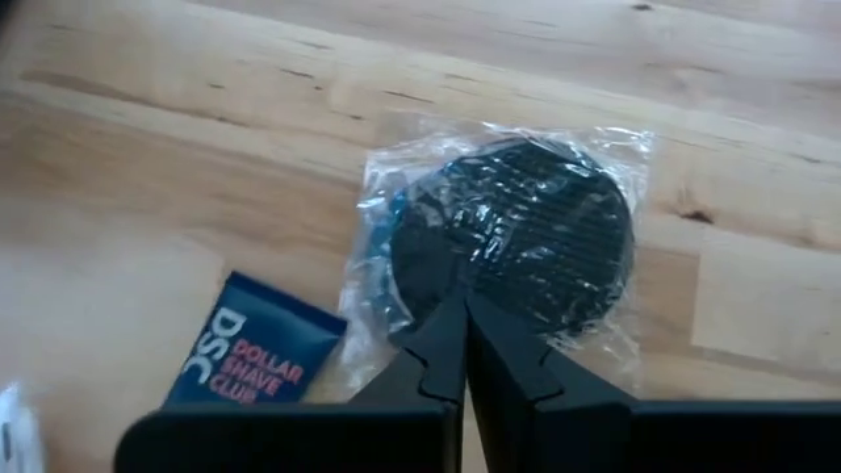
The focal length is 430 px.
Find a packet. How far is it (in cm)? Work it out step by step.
Pixel: (267, 340)
Edges: (201, 335), (306, 387)
Size in pixels = sqrt((306 - 201)^2 + (387 - 335)^2) = 117 px
Physical size ≈ 3.8 cm
Distance = focal length * physical size / size in pixels = 430 * 3.8 / 117 = 14.0 cm
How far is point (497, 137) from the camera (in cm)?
16.5
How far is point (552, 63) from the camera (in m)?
0.173
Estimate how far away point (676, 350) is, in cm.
15.3
